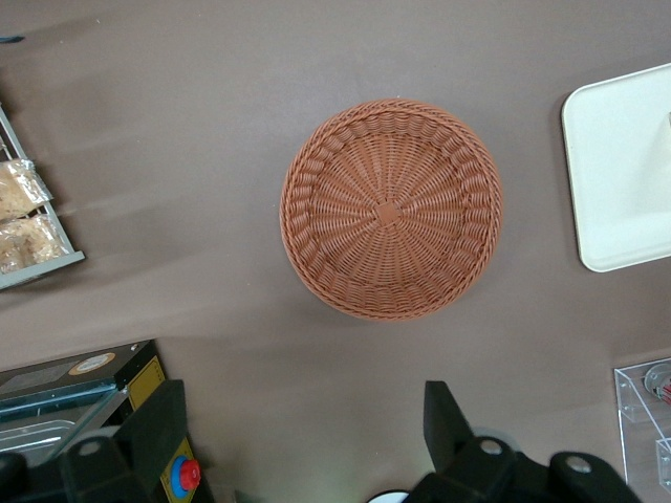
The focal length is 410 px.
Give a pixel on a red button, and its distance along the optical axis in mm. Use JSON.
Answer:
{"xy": [189, 474], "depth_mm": 614}

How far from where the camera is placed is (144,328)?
2.069 ft

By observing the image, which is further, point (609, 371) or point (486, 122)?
point (609, 371)

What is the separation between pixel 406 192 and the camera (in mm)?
569

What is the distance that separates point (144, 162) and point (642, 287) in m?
0.76

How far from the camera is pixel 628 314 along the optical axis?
0.62 metres

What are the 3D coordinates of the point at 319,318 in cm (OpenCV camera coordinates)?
(-2.9, 9.4, 62.4)

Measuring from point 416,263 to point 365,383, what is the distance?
212mm

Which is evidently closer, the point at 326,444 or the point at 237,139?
the point at 237,139

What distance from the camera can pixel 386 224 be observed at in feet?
1.90

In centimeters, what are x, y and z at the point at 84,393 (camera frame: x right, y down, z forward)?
(-32.9, 17.7, 52.3)

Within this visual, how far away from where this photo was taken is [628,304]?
0.62m

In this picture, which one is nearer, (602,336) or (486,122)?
(486,122)

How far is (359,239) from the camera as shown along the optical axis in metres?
0.58

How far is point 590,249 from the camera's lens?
596 millimetres

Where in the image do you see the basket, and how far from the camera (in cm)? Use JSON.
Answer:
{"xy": [390, 210], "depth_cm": 57.4}

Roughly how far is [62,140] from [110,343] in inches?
12.14

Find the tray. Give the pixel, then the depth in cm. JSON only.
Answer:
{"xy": [624, 169], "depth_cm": 57.0}

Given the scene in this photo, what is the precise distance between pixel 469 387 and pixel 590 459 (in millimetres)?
595

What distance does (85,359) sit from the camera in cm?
60.6
